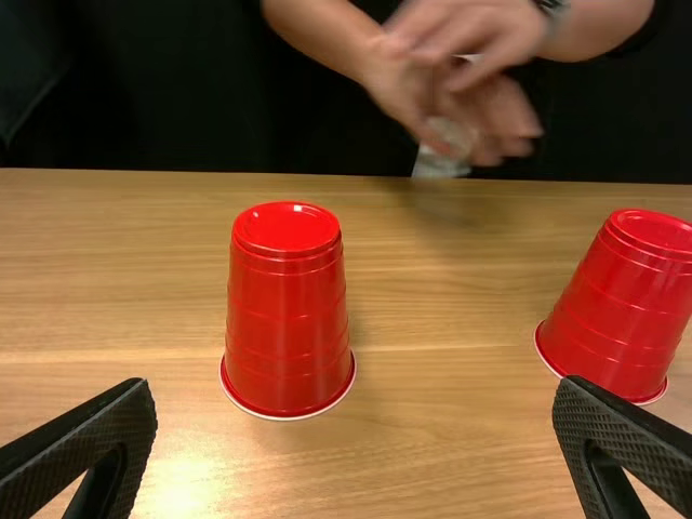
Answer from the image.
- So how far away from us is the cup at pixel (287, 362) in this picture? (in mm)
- I'd estimate 249 millimeters.
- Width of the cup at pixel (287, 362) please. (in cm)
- Best guess: 7.2 centimeters.
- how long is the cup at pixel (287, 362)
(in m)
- About 0.136 meters.
